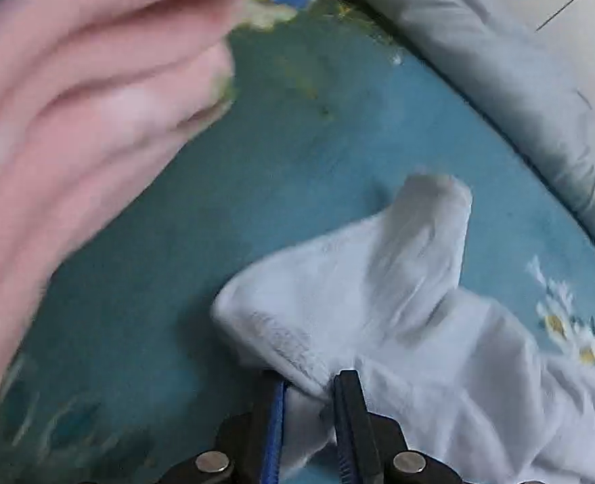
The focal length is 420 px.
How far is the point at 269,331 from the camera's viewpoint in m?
0.131

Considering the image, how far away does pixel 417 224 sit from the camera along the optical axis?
0.626ft

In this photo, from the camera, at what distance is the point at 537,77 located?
43.6 cm

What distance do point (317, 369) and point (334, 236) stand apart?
0.067m

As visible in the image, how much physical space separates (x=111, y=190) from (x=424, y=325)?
0.136 metres

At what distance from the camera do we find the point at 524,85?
386mm

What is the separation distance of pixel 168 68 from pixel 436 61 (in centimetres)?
35.5

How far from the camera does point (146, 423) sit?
11.1 cm

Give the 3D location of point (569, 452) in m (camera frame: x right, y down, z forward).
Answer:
(0.165, 0.123, 0.187)

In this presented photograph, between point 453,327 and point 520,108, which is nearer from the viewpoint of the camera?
point 453,327

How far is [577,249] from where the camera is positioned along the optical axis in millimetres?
394

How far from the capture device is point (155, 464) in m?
0.105

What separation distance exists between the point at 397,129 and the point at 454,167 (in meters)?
0.059

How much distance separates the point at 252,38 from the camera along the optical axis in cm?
24.6

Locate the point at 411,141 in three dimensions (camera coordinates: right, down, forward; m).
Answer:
(0.081, -0.072, 0.283)

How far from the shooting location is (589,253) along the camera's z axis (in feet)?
1.359

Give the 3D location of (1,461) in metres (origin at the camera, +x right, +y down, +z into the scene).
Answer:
(-0.083, 0.059, 0.081)

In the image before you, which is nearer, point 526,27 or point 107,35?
point 107,35

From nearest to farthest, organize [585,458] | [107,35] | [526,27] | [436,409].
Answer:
[107,35] < [436,409] < [585,458] < [526,27]

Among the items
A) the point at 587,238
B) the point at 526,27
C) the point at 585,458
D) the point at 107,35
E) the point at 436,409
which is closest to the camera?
the point at 107,35

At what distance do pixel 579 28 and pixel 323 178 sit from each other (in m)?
1.625

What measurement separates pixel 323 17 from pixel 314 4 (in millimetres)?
23

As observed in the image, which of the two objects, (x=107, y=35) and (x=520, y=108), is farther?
(x=520, y=108)
